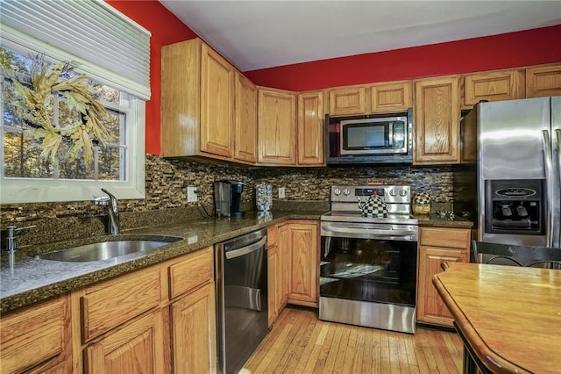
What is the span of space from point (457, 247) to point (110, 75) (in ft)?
8.89

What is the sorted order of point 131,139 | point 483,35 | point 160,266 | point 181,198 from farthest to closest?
point 483,35
point 181,198
point 131,139
point 160,266

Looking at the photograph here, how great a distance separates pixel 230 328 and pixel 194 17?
7.62ft

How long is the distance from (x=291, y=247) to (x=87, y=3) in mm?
2228

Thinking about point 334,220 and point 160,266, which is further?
point 334,220

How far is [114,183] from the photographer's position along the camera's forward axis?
5.50 ft

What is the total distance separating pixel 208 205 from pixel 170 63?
1.16m

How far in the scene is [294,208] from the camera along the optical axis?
3113 millimetres

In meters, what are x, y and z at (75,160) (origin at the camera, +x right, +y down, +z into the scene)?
(-1.11, -0.14, 1.47)

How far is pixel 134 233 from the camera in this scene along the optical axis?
1598 millimetres

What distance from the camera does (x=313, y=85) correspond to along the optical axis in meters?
3.08

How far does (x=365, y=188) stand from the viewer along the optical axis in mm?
2855

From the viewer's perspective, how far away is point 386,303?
7.43ft

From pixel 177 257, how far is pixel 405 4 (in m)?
2.39

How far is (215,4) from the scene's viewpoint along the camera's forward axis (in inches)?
80.7

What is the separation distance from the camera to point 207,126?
1.96 meters

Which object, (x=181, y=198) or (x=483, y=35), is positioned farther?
(x=483, y=35)

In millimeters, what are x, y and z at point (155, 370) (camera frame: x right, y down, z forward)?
(-514, 752, 1119)

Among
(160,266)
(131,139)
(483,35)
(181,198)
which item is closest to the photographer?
(160,266)

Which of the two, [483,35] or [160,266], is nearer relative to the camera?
[160,266]

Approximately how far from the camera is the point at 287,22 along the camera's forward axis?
7.54 ft

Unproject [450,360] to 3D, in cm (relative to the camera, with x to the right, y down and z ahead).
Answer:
(117, 119, 187)

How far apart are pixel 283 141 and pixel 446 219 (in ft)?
5.42
